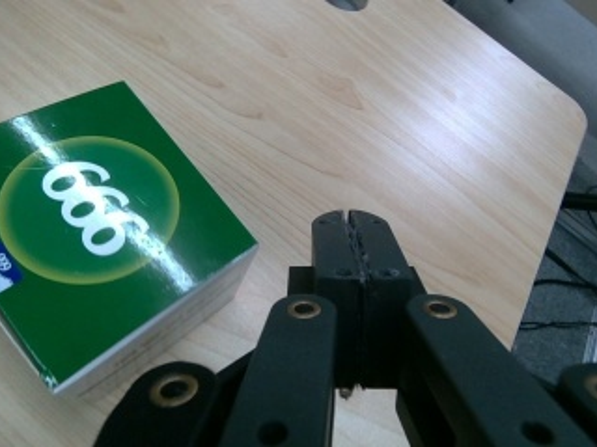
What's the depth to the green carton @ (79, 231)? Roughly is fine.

I'd say 5 inches.

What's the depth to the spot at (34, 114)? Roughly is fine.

I'd say 6 inches.

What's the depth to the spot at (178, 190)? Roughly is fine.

I'd say 6 inches.

